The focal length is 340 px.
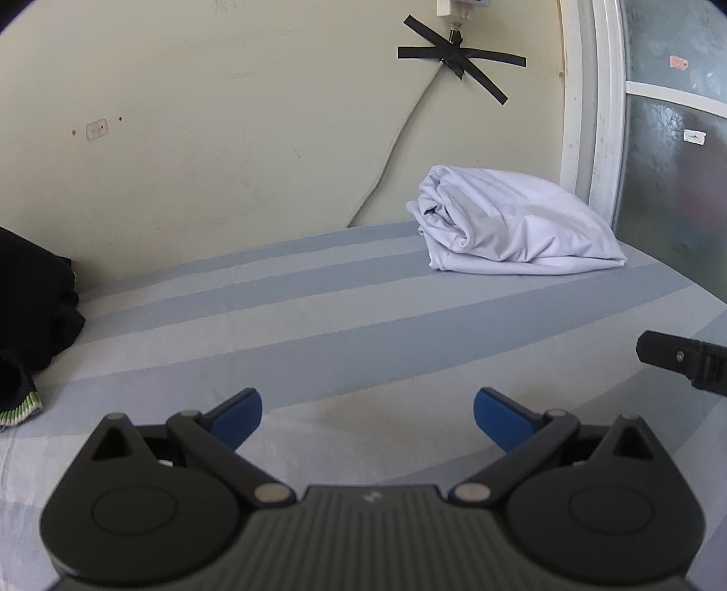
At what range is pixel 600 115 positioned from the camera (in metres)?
0.422

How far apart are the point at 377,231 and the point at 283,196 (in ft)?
0.457

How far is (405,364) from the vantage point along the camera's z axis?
21.4cm

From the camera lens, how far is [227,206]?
0.419 m

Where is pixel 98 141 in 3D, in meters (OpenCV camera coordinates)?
(-0.360, -0.223, 0.305)

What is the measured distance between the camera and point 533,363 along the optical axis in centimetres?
20.5

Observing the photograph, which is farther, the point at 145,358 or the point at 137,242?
the point at 137,242

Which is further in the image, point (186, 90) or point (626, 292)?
point (186, 90)

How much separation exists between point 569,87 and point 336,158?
44.7 centimetres

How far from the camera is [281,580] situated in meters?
0.037

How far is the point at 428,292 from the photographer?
0.287 meters

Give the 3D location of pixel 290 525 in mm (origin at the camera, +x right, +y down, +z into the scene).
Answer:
(-14, 38, 50)

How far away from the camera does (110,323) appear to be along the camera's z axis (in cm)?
27.8

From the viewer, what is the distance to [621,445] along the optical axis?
7.0cm

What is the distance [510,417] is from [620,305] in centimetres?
24.0

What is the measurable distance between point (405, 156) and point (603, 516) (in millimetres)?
494

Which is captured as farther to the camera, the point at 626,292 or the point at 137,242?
the point at 137,242

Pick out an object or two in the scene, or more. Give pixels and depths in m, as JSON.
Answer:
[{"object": "folded white garment", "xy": [513, 227], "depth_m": 0.310}, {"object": "cream wall", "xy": [204, 136], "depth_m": 0.362}, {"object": "striped blue-and-grey bedsheet", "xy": [345, 318], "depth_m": 0.262}]
